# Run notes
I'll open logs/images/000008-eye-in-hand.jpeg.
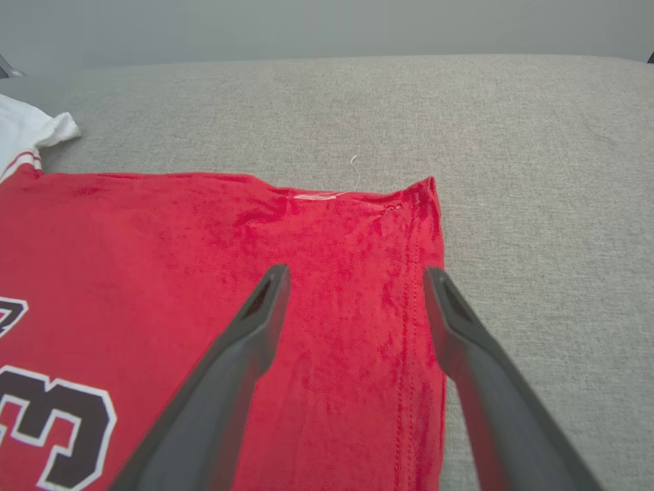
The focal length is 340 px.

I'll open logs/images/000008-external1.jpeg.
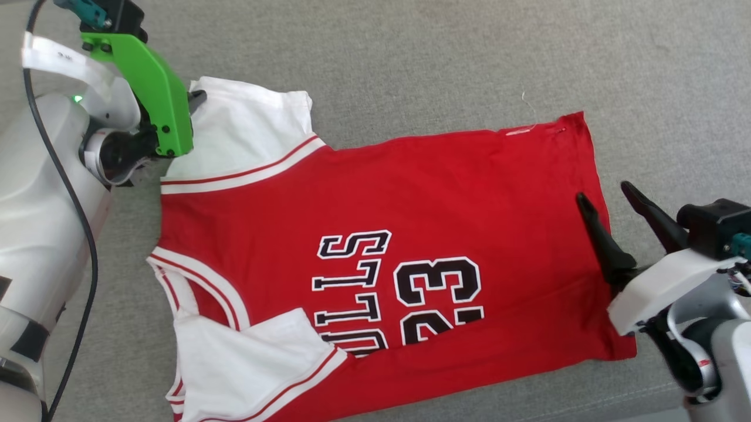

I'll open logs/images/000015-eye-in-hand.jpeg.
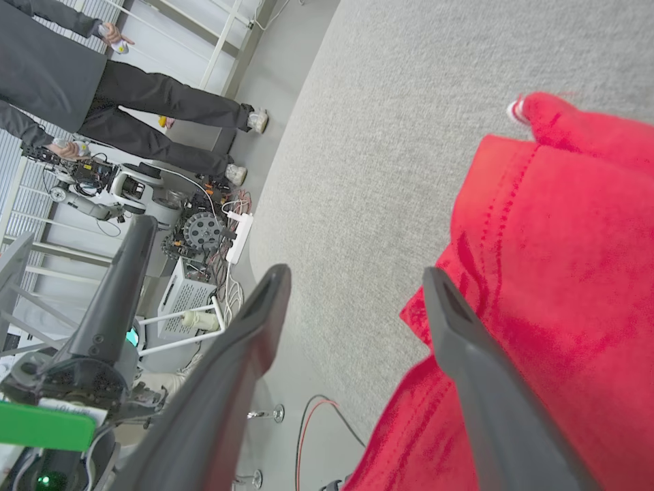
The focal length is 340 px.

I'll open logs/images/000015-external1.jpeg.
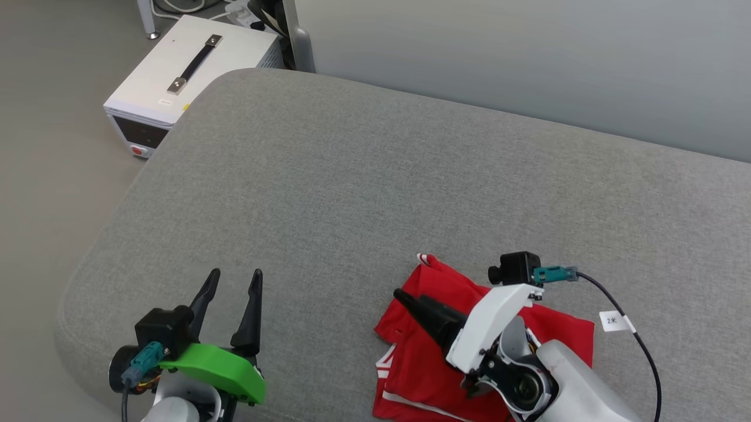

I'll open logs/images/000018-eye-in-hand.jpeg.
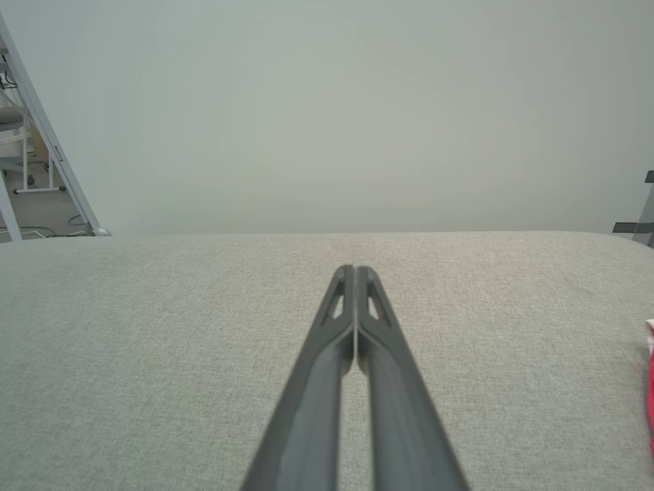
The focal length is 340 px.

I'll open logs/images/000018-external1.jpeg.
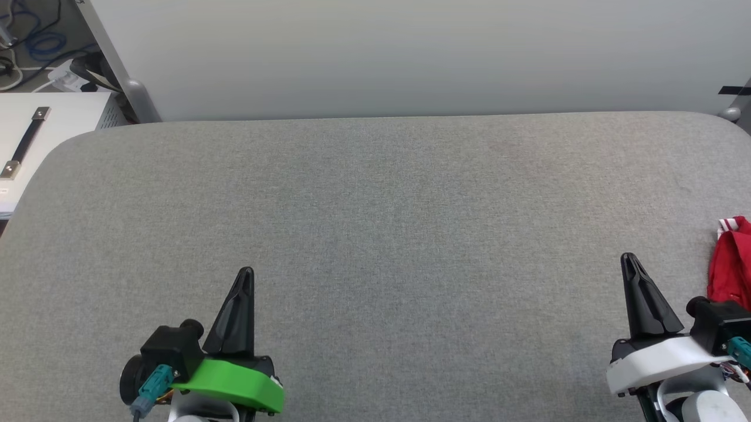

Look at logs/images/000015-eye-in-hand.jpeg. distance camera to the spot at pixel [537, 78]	0.15 m
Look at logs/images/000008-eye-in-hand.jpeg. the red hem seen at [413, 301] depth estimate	0.17 m
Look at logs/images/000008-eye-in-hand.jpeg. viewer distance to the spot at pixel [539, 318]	0.16 m
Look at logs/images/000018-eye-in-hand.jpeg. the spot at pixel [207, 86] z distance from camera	0.62 m
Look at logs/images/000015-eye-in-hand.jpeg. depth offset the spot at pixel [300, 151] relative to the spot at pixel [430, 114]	0.16 m
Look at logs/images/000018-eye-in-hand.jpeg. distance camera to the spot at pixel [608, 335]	0.26 m
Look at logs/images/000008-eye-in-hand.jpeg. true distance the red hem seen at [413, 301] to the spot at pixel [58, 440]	0.18 m
